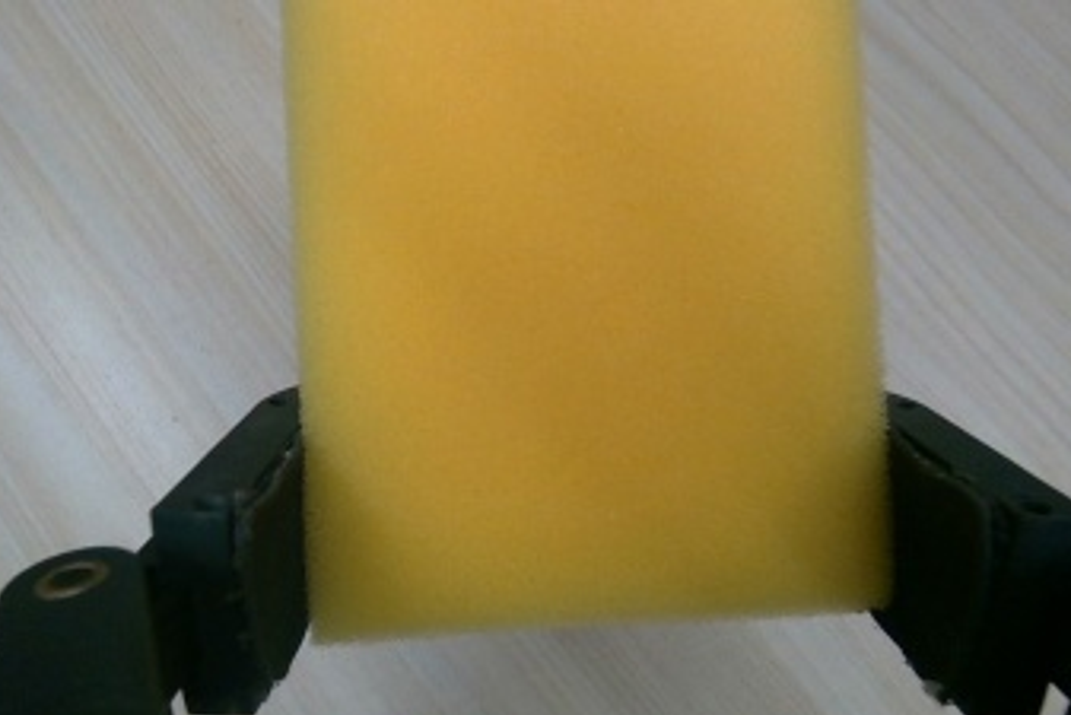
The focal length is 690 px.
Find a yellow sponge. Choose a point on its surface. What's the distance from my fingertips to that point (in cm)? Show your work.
Where the fingertips would meet: pixel (577, 421), depth ≈ 11.2 cm
Yellow sponge: pixel (592, 354), depth ≈ 7.9 cm
Ahead = object depth − fingertip depth = 7.9 − 11.2 = -3.3 cm
Right of the fingertips ≈ -0.1 cm
Down from the fingertips ≈ -1.0 cm
Distance = √(ahead² + right² + down²) = √((-3.3)² + (-0.1)² + (-1.0)²) = 3.4 cm
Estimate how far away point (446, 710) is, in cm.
18.6
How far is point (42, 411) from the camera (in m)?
0.20
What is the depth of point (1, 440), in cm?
19.4
